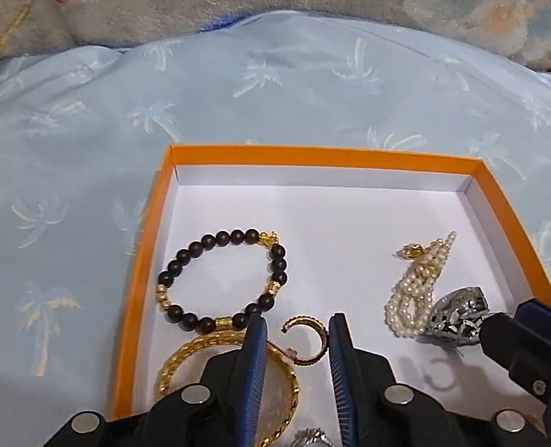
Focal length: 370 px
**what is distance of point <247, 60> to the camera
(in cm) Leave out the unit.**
29.9

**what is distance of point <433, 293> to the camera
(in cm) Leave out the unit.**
18.8

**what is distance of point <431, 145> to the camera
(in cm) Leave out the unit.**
25.9

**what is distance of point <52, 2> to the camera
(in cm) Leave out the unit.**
27.9

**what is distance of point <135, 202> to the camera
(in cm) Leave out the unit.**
21.9

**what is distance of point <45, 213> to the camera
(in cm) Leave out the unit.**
21.0

